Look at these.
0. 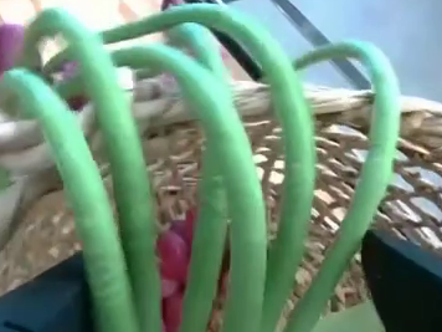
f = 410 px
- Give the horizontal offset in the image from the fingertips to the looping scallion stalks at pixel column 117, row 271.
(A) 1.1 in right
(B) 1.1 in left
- B
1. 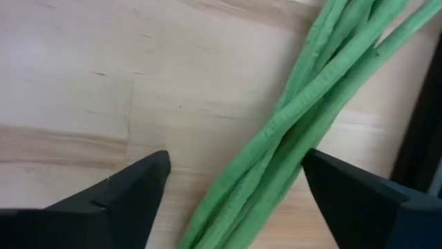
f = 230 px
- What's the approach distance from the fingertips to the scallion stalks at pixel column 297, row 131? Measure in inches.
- 0.3 in
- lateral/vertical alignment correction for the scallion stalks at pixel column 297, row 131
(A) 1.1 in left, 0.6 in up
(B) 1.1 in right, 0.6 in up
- B
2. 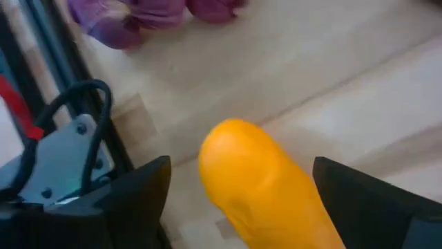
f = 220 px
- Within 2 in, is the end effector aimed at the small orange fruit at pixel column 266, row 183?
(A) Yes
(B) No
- A
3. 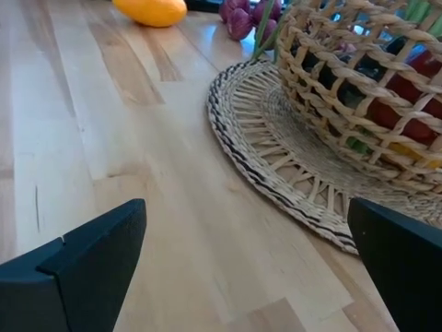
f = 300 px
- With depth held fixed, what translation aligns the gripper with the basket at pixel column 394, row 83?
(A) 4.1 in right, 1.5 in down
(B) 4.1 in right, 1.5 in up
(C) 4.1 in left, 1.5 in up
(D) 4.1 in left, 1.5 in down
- B
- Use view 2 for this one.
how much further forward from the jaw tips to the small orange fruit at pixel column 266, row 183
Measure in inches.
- 0.7 in
